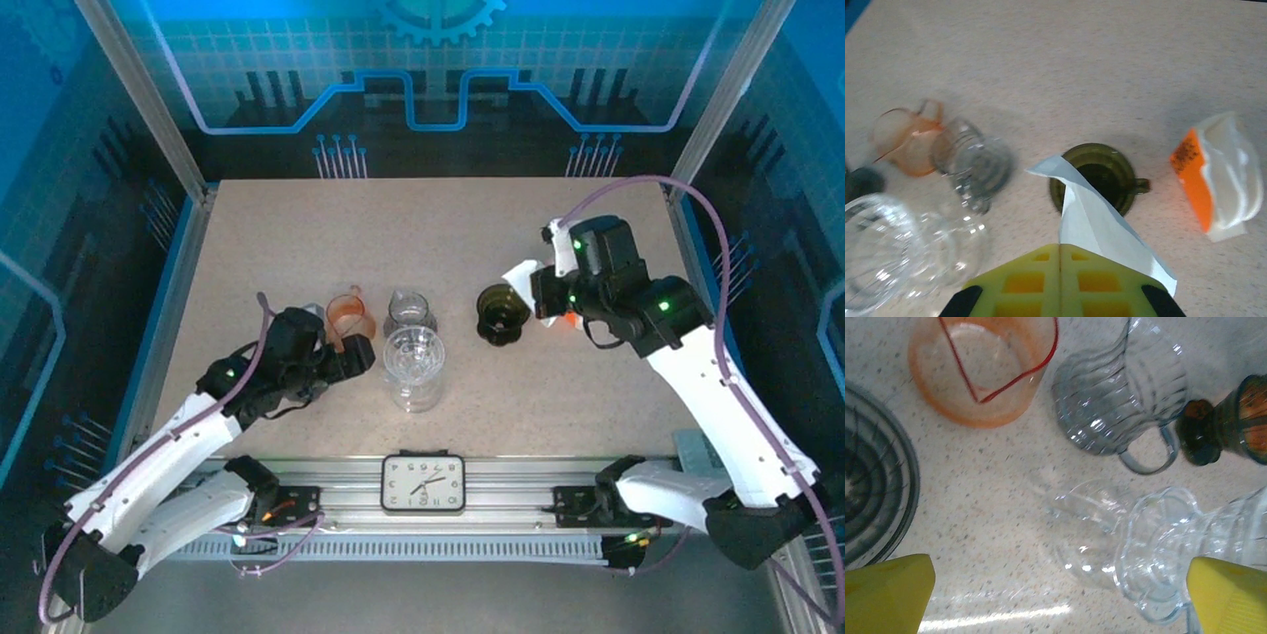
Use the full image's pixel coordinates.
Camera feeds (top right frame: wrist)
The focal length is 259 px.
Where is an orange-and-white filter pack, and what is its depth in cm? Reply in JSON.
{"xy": [1217, 175], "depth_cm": 27.8}
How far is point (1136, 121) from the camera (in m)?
0.419
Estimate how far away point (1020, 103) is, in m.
0.467
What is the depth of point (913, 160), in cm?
46.0
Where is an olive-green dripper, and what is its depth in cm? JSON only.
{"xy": [1125, 162], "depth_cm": 31.5}
